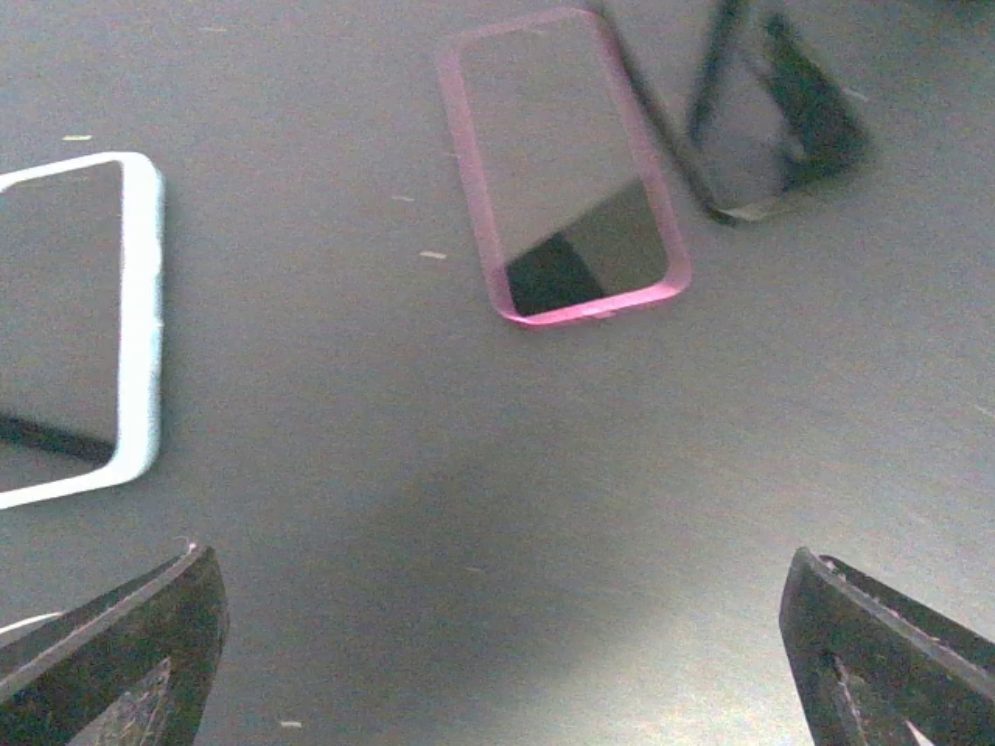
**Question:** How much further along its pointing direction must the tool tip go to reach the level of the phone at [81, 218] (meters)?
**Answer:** 0.204 m.

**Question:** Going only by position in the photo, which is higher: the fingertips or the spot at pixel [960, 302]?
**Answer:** The spot at pixel [960, 302].

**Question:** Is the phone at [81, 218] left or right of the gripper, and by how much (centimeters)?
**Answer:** Left by 19.4 cm.

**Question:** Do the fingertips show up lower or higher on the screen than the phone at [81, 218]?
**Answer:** Lower.

